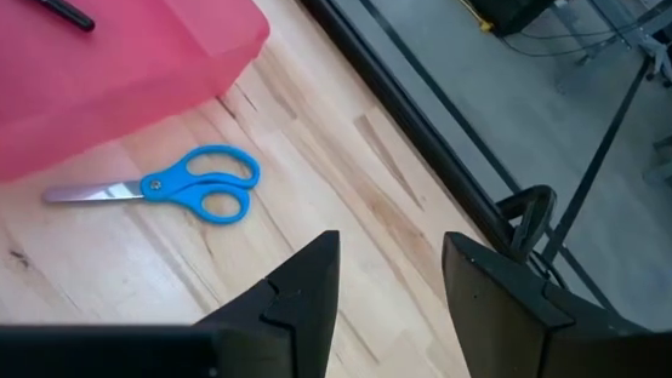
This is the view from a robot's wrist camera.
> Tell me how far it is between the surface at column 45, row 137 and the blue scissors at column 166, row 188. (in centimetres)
7.1 cm.
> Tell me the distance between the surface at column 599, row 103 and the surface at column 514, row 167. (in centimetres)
153.5 cm.
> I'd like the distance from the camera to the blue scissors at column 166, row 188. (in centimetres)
25.6 cm.
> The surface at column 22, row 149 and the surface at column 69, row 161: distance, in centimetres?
4.3 cm.
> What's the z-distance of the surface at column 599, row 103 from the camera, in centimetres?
294.3 cm.
